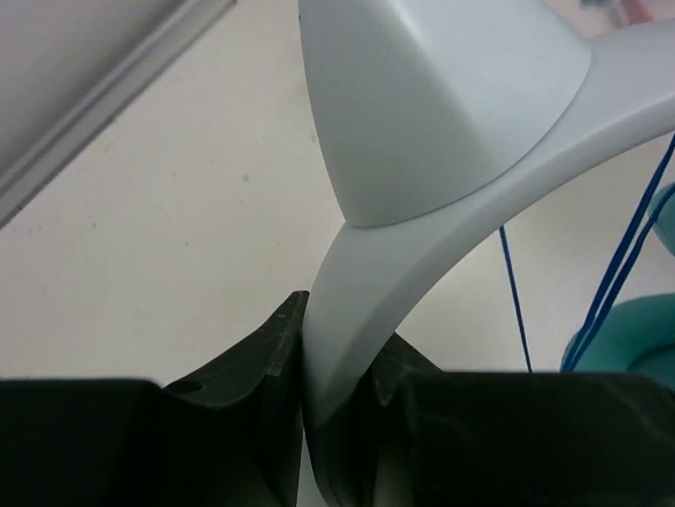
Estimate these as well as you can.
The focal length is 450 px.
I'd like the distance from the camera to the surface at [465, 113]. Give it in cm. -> 7.4
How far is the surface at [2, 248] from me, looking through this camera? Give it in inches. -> 20.2
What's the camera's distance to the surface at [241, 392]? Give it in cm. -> 7.0
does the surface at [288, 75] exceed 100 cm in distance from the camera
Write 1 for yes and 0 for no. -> 0
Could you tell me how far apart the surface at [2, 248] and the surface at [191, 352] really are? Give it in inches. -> 9.7
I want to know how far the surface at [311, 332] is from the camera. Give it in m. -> 0.105
